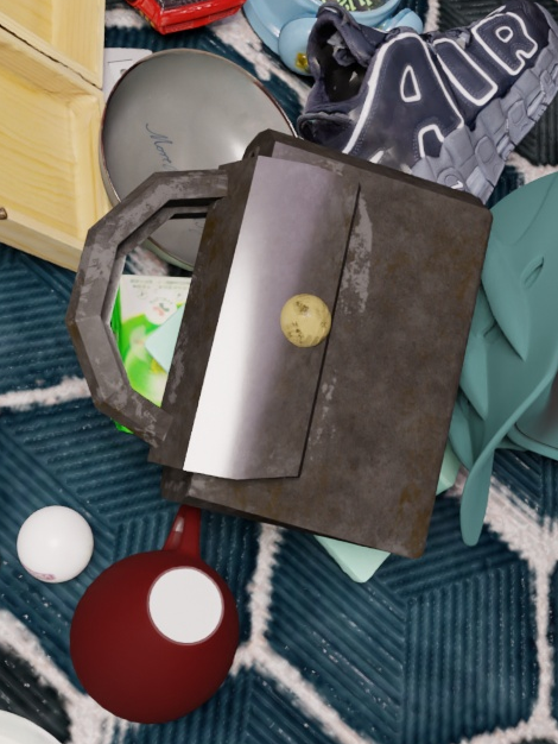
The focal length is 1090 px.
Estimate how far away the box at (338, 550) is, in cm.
62.8
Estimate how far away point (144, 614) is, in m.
0.514
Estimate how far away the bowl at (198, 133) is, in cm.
67.9
